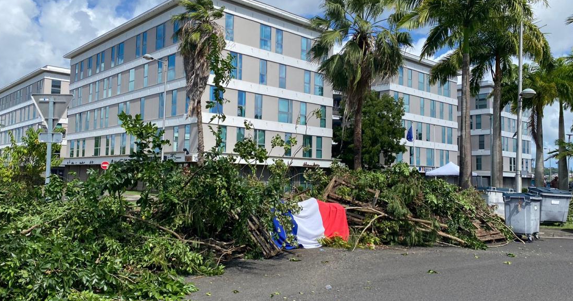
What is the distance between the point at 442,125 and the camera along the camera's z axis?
56532 millimetres

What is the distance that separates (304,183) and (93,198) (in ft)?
23.4

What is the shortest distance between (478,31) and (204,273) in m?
19.6

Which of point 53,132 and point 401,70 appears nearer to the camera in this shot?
point 53,132

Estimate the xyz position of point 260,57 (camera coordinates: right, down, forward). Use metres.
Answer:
(-2.10, -7.60, 38.23)

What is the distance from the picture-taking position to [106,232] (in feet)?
25.5

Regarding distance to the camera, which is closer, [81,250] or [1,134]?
[81,250]

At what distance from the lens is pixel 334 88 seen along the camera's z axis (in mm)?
21791

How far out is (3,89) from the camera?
76.3m

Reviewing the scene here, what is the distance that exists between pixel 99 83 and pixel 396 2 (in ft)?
118

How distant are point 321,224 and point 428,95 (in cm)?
4672

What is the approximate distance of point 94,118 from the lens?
47.8 metres

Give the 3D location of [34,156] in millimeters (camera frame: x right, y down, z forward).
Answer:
(-6407, 159, 11920)

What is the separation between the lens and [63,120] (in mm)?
62353

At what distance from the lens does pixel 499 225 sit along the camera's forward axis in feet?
42.6

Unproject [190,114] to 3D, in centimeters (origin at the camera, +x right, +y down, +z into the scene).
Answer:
(-562, -212, 2727)

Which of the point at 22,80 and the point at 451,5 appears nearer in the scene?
the point at 451,5

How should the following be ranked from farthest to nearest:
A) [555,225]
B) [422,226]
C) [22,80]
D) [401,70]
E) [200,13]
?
[22,80] > [401,70] > [200,13] > [555,225] > [422,226]

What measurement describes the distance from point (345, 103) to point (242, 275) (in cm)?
1474

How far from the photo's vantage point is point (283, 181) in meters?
9.36

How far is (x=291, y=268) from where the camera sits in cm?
878

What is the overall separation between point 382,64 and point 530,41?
685 centimetres

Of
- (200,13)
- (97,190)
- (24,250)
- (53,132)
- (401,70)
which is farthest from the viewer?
(401,70)
